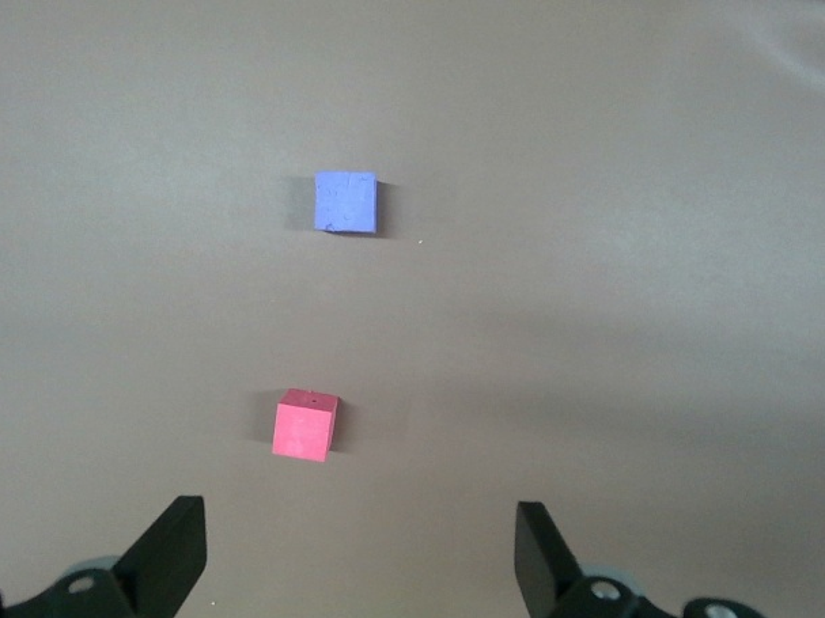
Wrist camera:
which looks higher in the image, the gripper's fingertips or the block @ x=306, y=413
The block @ x=306, y=413 is higher in the image.
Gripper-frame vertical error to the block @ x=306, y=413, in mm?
The gripper should go 63 millimetres down.
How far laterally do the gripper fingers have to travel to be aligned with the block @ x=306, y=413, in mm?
My estimate is 86 millimetres to the left.
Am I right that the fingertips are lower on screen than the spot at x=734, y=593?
No.
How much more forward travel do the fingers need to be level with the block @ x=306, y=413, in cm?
Looks like 40.8 centimetres.
